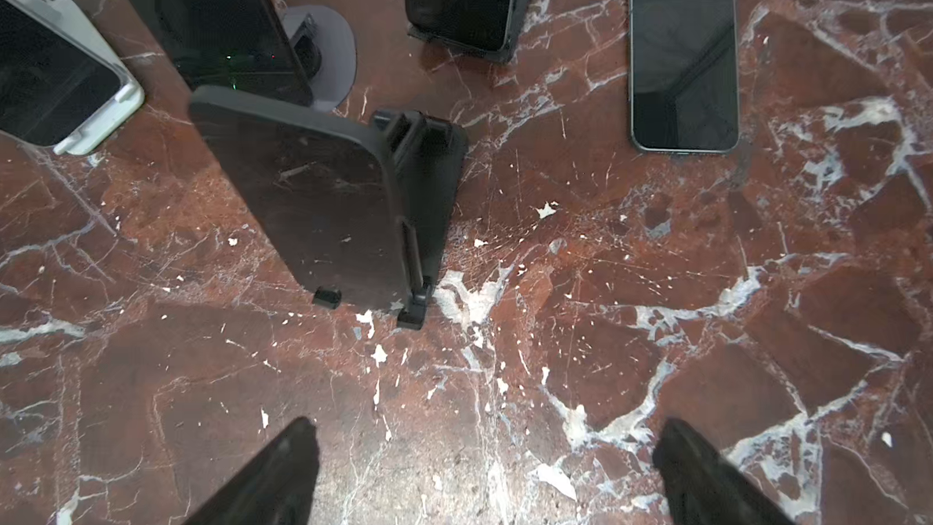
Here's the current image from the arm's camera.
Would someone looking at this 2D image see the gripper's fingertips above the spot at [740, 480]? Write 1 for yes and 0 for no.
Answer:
1.
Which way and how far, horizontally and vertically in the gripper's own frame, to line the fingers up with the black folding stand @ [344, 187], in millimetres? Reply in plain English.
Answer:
To center the black folding stand @ [344, 187] on the tool axis, the gripper moves 49 mm left and 30 mm up.
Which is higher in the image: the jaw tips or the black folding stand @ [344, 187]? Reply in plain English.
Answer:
In the image, the black folding stand @ [344, 187] appears higher than the jaw tips.
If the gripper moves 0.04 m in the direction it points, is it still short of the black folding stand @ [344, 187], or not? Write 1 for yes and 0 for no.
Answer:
1
